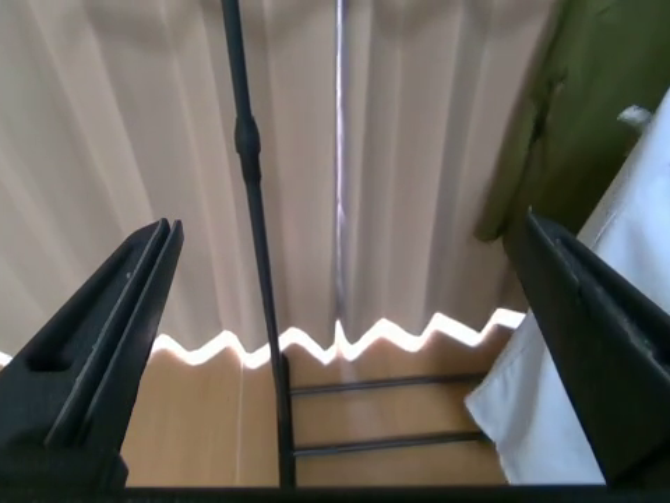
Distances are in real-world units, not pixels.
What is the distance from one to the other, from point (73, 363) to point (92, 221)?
101.2 centimetres

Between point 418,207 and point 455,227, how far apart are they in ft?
0.43

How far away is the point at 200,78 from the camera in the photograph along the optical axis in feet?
2.55

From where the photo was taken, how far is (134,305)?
0.13 meters

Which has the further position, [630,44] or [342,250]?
[342,250]

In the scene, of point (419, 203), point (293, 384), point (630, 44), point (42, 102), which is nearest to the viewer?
point (630, 44)

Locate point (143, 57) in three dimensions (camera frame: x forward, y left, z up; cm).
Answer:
(75.5, 32.2, 32.5)

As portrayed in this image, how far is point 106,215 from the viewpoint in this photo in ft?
3.28

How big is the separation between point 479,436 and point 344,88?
891mm

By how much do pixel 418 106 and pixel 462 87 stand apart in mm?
86

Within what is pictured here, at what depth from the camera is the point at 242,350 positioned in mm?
1330

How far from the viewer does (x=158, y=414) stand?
3.993 feet

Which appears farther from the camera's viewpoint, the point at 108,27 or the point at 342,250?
the point at 342,250

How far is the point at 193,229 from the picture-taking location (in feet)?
3.40

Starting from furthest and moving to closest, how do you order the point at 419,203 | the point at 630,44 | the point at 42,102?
the point at 419,203 → the point at 42,102 → the point at 630,44

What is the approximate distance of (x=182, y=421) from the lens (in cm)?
120.3

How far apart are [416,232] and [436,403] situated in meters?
0.47

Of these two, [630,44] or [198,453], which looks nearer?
[630,44]

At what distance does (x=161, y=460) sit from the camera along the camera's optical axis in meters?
1.13

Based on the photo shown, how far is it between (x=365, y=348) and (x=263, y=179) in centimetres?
61.5

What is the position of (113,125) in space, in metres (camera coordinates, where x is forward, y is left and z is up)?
(0.821, 0.405, 0.232)

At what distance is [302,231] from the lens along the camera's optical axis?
1.08 meters

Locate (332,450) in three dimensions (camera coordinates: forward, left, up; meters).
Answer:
(1.136, 0.005, -0.492)
